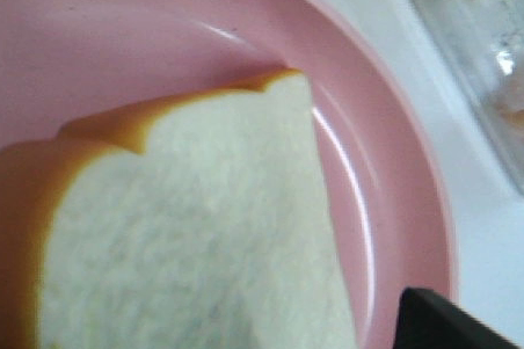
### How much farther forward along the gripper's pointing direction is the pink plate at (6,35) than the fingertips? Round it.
around 3 in

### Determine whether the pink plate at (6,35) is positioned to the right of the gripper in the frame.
no

